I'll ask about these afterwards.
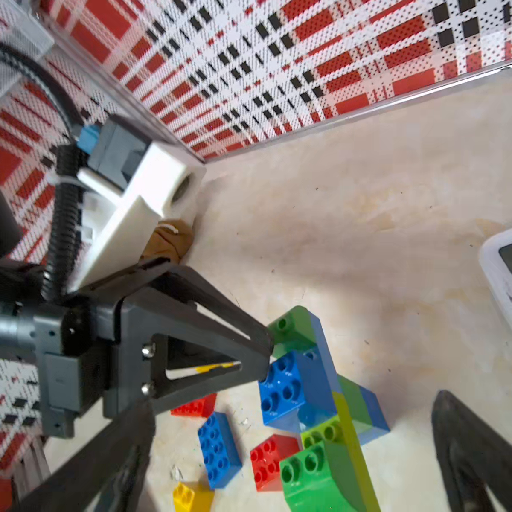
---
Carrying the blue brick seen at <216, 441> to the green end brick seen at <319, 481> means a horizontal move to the right in the frame.
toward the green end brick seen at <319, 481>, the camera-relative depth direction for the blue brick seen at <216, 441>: closer
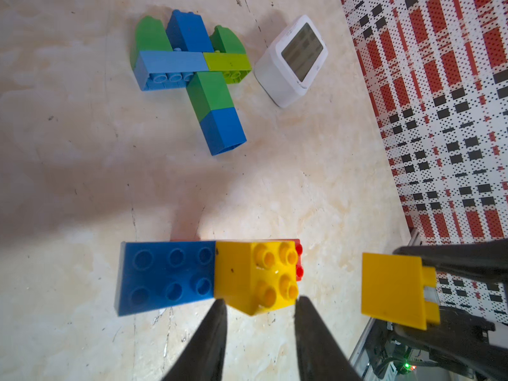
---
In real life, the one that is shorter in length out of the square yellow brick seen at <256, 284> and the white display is the square yellow brick.
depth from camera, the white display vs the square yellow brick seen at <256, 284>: farther
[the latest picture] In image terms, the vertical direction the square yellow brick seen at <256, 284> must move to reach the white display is up.
